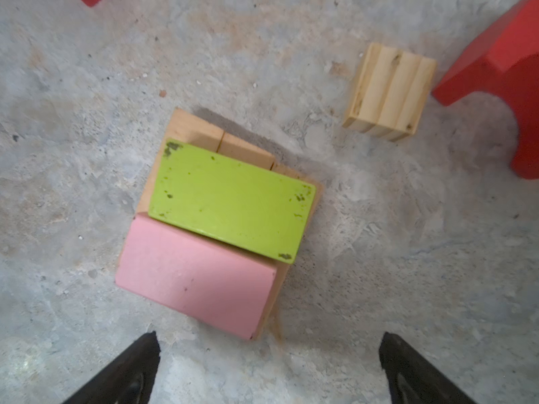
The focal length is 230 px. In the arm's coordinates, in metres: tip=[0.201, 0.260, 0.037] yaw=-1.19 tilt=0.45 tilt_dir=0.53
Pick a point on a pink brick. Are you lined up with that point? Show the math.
Pink brick: at (194, 279)
Spot straight below the gripper: (269, 318)
Gap right in the picture ≈ -0.028 m
Gap up in the picture ≈ 0.027 m
Picture right, in the arm's axes = (cos(yaw), sin(yaw)) = (cos(-1.19), sin(-1.19)) = (0.372, -0.928)
Picture up, in the arm's axes = (-sin(yaw), cos(yaw)) = (0.928, 0.372)
Move = gap right × picture right + gap up × picture up = -0.028 × (0.372, -0.928) + 0.027 × (0.928, 0.372) = (0.015, 0.036) m
New position = tip + move = (0.201, 0.260) + (0.015, 0.036) = (0.216, 0.296) m
Distance to move = √(0.015² + 0.036²) = 0.039 m
Lined up (within 0.02 m)? 0.039 ≥ 0.02, so no
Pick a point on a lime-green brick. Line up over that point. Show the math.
Lime-green brick: at (232, 199)
Spot straight below the gripper: (269, 318)
Gap right in the picture ≈ -0.012 m
Gap up in the picture ≈ 0.056 m
Picture right, in the arm's axes = (cos(yaw), sin(yaw)) = (cos(-1.19), sin(-1.19)) = (0.372, -0.928)
Picture up, in the arm's axes = (-sin(yaw), cos(yaw)) = (0.928, 0.372)
Move = gap right × picture right + gap up × picture up = -0.012 × (0.372, -0.928) + 0.056 × (0.928, 0.372) = (0.048, 0.032) m
New position = tip + move = (0.201, 0.260) + (0.048, 0.032) = (0.249, 0.292) m
Distance to move = √(0.048² + 0.032²) = 0.058 m
Lined up before moving (within 0.02 m)? 0.058 ≥ 0.02, so no
